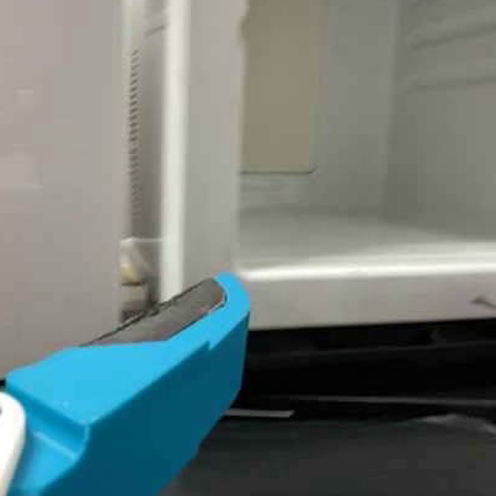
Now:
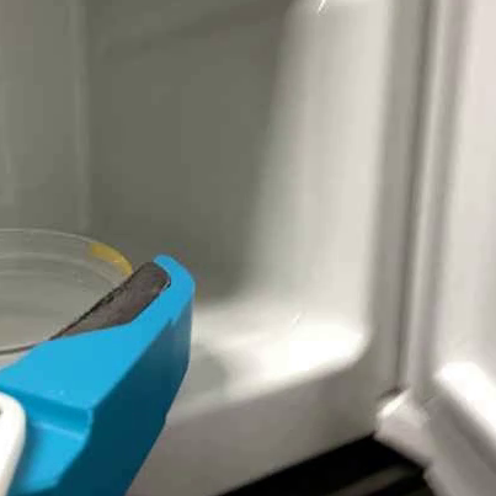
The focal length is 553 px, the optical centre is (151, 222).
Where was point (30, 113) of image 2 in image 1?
[351, 124]
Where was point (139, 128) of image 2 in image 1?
[440, 134]
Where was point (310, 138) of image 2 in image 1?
out of view
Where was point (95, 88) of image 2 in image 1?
[400, 107]
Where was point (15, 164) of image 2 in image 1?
[337, 157]
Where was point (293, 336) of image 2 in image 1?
out of view
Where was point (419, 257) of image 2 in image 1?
out of view
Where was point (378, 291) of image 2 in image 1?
out of view
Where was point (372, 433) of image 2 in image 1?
out of view
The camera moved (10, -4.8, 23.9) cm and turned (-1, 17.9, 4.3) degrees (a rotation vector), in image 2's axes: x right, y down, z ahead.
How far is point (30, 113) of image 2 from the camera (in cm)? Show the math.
Match in image 1: (351, 124)
Lens distortion: small
Corrected for the turn = (351, 124) rotated by (1, -17.9, -4.3) degrees = (163, 112)
Disparity in x = 163 - 30 = 133 px
Pixels from centre = 163 - 151 = 12 px
Depth = (focal length × move right - pixels from centre × move ahead) / disparity = (553 × 10 - 12 × 23.9) / 133 = (5530 - 286.8) / 133 = 5243.2 / 133 = 39.4 cm
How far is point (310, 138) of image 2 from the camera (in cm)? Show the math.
Match in image 1: out of view, so can't triangulate
Estimated depth ≈ 21.3 cm
